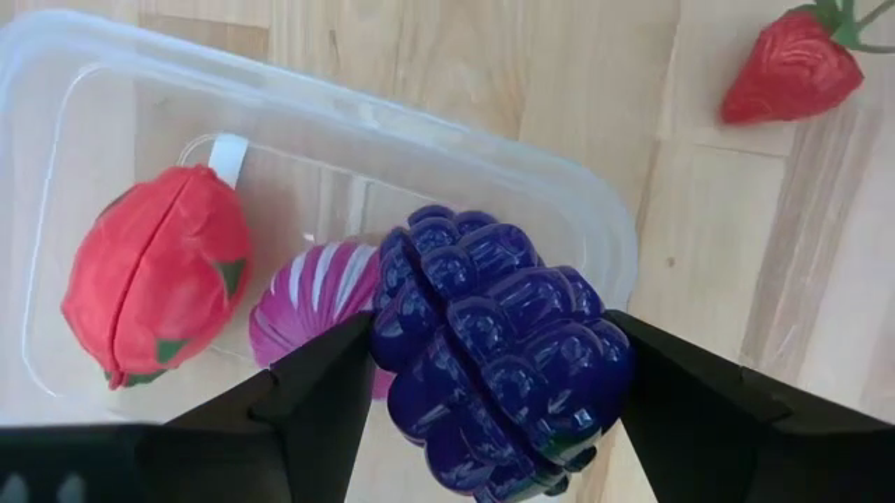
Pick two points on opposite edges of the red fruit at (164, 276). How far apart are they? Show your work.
True span ≈ 4.9 cm
Opposite edges: (113, 203), (209, 342)
Apparent span = √((209 − 113)² + (342 − 203)²) = 169 px
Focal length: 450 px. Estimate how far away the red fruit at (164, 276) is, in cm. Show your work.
Depth = focal length × true span ÷ apparent span = 450 × 4.9 ÷ 169 = 13.0 cm
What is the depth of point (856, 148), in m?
0.154
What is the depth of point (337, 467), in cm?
8.0
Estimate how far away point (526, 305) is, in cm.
8.7
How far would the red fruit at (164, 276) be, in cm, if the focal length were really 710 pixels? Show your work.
Depth = focal length × true span ÷ apparent span = 710 × 4.9 ÷ 169 = 20.6 cm
